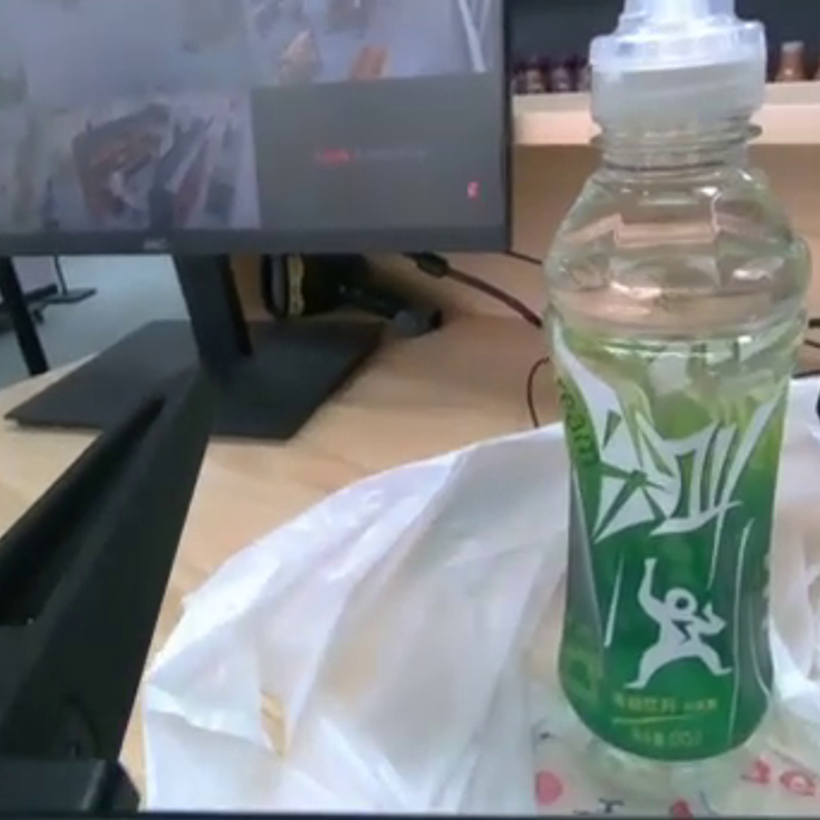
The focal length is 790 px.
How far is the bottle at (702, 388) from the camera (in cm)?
18.9
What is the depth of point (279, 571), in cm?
23.9
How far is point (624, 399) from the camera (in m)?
0.186
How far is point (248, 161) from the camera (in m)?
0.496
